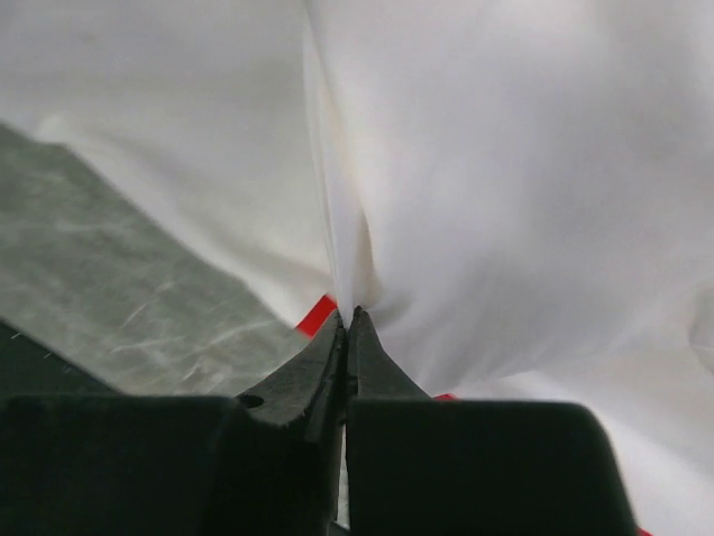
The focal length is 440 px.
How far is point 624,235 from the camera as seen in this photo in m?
0.147

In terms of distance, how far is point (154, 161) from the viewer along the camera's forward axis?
0.566 feet

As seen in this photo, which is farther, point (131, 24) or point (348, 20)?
point (131, 24)

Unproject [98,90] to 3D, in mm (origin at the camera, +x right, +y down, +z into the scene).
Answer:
(-94, -65, 161)

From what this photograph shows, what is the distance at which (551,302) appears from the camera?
0.158 m

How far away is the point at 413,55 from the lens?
5.04 inches

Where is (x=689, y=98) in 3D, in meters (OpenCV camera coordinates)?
(0.095, -0.049, 0.123)

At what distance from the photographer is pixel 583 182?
141 millimetres

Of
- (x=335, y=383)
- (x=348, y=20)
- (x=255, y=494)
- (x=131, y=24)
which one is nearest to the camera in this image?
(x=255, y=494)

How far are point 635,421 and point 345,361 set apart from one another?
161 millimetres

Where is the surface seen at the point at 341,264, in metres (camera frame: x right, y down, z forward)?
(-0.005, -0.001, 0.150)

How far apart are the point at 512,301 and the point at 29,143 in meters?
0.205

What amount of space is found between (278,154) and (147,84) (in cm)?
5.2

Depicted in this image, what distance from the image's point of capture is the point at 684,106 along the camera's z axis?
0.124 meters

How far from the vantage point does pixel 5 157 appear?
0.627 ft

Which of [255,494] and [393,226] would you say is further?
[393,226]

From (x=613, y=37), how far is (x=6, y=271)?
11.17 inches

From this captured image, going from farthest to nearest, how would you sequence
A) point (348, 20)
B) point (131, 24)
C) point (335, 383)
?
point (131, 24)
point (348, 20)
point (335, 383)

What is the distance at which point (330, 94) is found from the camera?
0.138 meters

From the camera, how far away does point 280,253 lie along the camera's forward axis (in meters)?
0.177

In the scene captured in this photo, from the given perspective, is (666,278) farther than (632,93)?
Yes

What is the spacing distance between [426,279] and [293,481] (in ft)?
0.361

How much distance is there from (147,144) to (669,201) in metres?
0.186
